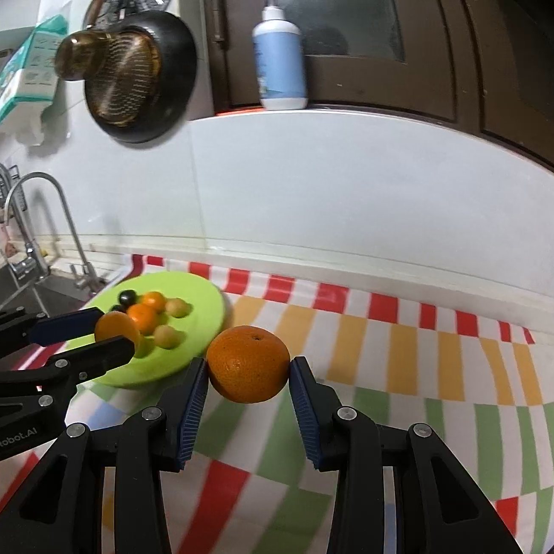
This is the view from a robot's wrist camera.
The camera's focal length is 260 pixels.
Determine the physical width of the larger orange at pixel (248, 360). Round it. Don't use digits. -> Four centimetres.
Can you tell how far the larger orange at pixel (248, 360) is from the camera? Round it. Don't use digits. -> Eleven centimetres.
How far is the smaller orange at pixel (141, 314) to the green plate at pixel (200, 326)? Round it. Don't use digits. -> Seven centimetres.
